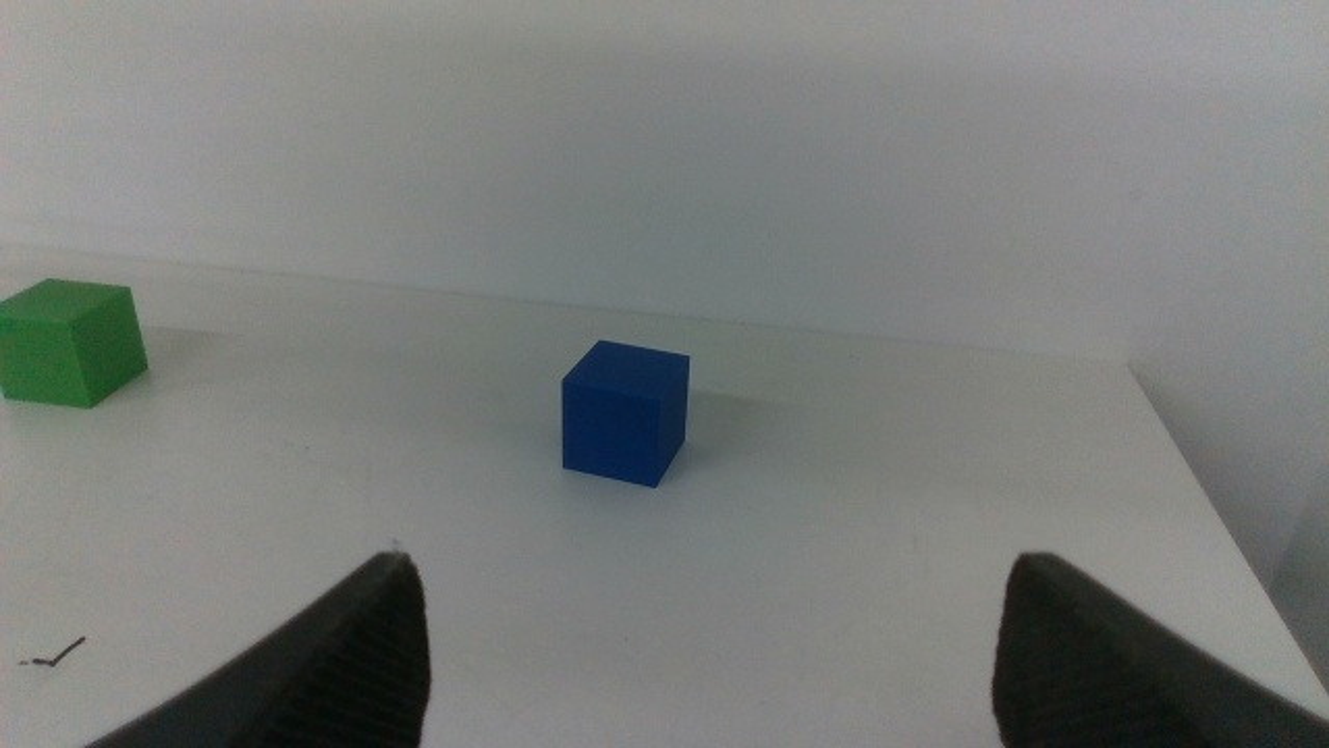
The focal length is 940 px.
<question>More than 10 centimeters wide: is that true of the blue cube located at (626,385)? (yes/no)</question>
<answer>No</answer>
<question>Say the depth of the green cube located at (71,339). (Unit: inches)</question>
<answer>19.3</answer>
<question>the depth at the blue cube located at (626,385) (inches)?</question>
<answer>17.7</answer>
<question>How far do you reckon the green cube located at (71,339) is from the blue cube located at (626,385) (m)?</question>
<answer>0.293</answer>
